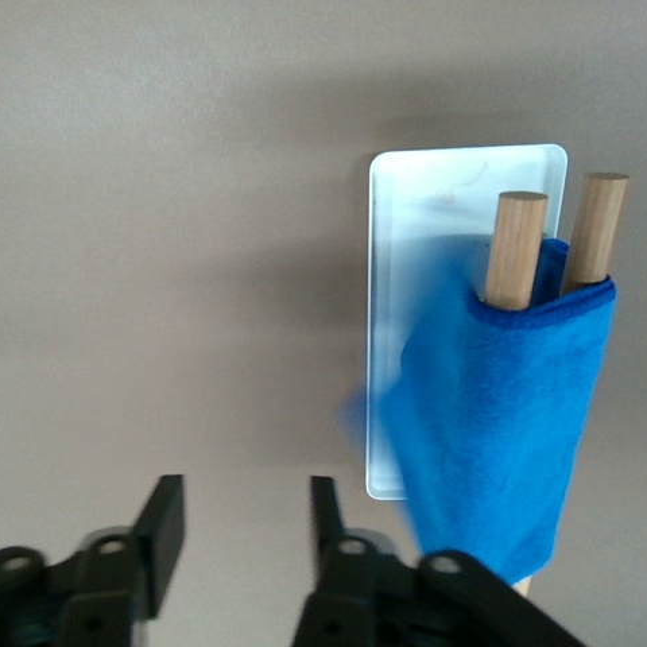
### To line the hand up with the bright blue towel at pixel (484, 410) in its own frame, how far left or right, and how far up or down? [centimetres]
9.0 centimetres right / 2.8 centimetres up.

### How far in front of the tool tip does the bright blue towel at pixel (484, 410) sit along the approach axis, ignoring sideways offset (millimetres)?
38 millimetres.

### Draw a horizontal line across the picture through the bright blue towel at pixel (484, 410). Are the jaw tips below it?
Yes.

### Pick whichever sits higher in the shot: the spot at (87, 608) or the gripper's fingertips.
The gripper's fingertips.

